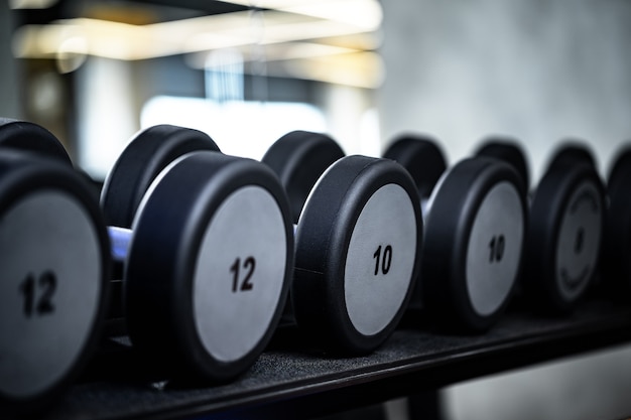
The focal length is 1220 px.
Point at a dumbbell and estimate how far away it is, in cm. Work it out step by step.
Pixel: (199, 252)
Edges: (172, 127), (225, 379)
Span in pixels = √((225 - 172)² + (379 - 127)²) = 258 px
Physical span ≈ 17.5 cm
Depth = focal length · physical span / span in pixels = 1220 · 17.5 / 258 = 82.8 cm
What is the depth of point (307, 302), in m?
0.922
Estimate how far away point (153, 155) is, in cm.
98.2
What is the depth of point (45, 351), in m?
0.751
